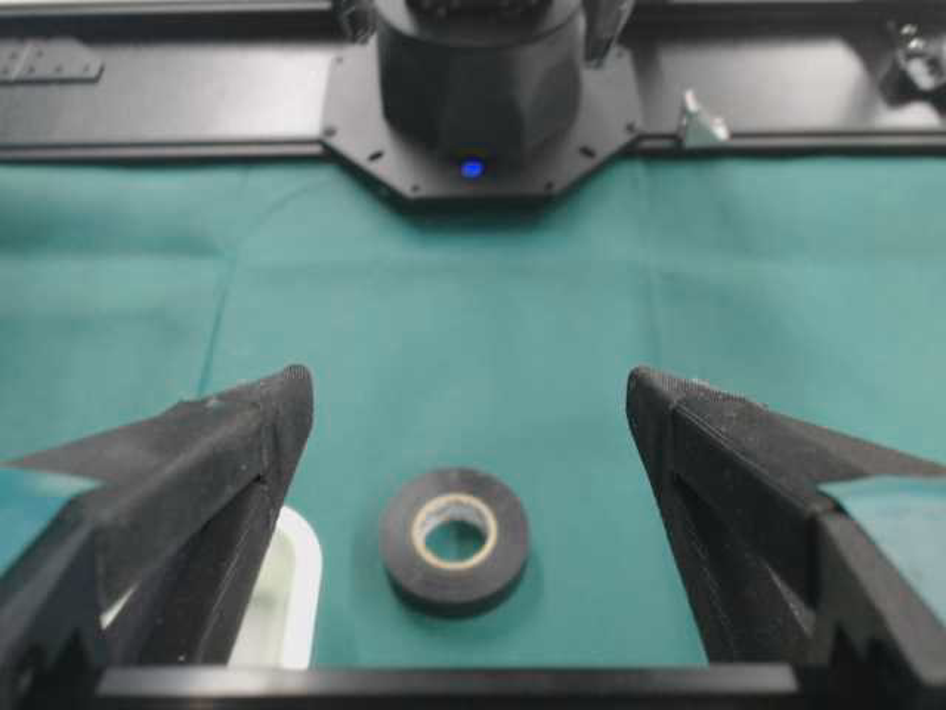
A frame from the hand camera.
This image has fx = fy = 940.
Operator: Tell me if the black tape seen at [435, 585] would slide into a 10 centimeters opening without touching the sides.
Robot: yep
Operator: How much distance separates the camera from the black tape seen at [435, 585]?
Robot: Roughly 40.4 centimeters from the viewpoint.
